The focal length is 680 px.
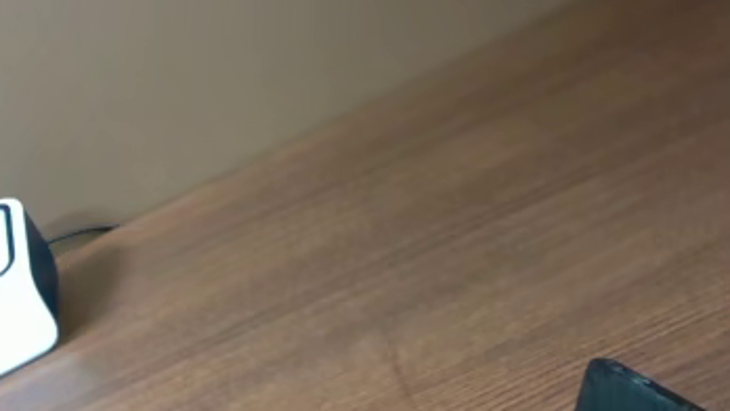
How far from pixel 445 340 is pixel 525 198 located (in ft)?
0.39

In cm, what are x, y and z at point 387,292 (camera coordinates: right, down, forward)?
(1.1, 5.0, 41.1)

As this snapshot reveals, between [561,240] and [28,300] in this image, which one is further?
[28,300]

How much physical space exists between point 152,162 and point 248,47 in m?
0.14

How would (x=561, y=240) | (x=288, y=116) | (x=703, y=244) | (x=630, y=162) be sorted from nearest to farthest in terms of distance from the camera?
(x=703, y=244) < (x=561, y=240) < (x=630, y=162) < (x=288, y=116)

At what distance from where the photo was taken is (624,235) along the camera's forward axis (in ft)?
1.27

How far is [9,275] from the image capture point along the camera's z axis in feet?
1.53

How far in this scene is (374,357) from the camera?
37.1 centimetres

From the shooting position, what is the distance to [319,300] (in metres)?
0.43

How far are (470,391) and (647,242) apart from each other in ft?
0.40

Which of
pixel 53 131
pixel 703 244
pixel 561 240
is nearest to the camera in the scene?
pixel 703 244

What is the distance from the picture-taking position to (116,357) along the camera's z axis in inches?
17.62

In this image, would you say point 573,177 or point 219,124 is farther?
point 219,124

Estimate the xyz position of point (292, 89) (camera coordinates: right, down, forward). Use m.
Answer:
(-0.067, -0.107, 0.617)

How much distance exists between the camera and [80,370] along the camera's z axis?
1.478 feet

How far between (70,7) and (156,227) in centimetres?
20.3

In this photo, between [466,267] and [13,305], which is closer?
[466,267]

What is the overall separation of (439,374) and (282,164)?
0.975 feet

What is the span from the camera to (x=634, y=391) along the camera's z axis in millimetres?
91

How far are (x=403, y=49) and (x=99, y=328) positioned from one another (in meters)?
0.36

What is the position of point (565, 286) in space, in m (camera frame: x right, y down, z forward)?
(0.098, 0.039, 0.369)

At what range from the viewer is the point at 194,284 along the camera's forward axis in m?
0.49

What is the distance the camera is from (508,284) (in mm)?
384
